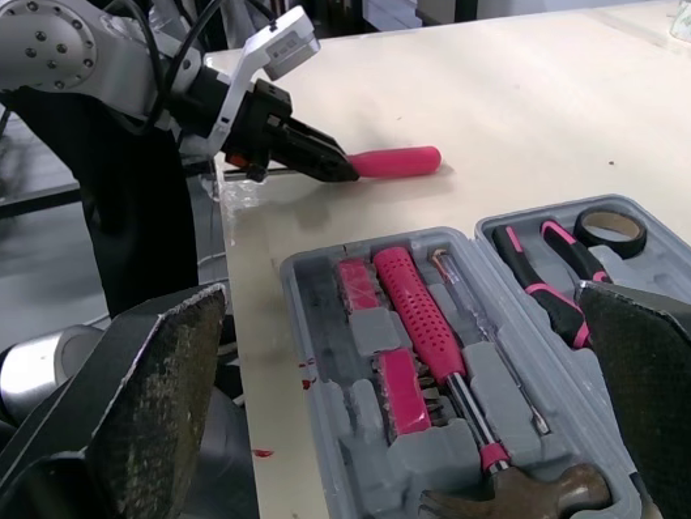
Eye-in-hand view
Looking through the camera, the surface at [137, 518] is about 6 centimetres away.
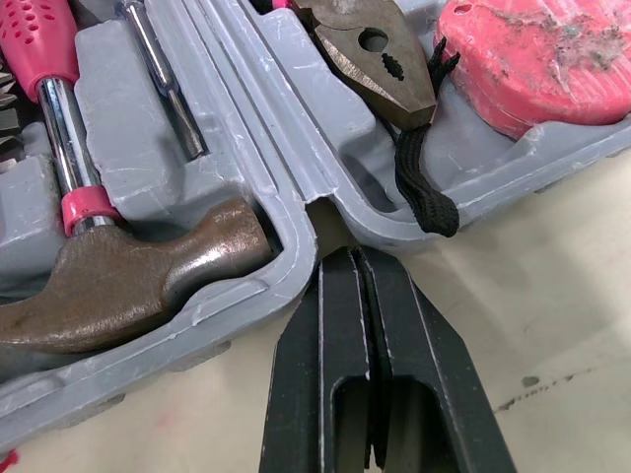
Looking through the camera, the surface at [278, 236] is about 9 centimetres away.
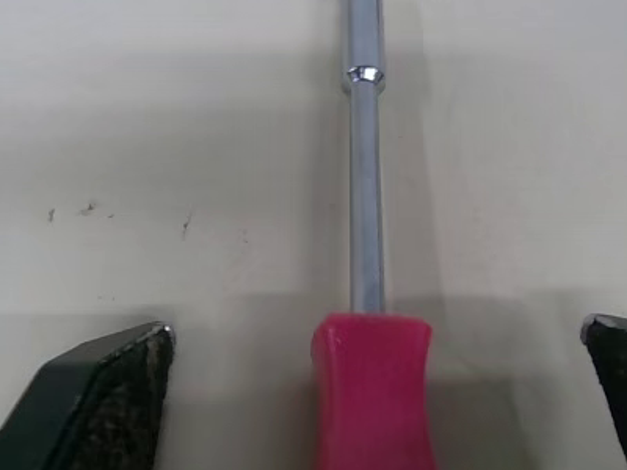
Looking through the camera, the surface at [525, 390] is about 10 centimetres away.
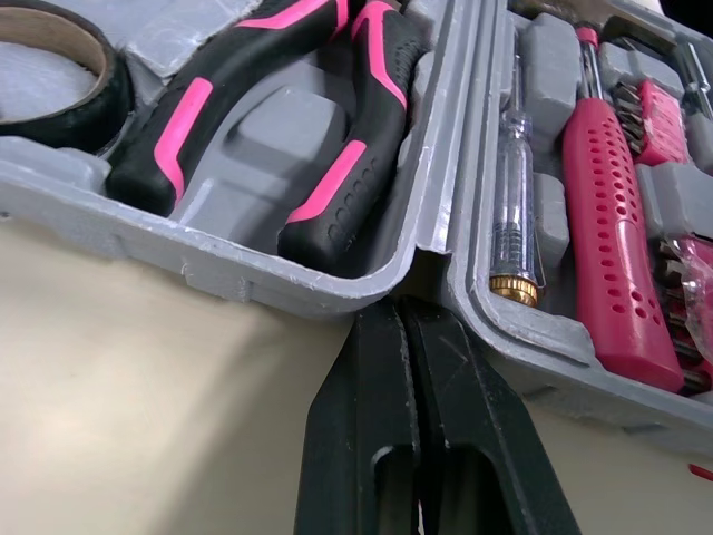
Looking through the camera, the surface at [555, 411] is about 9 centimetres away.
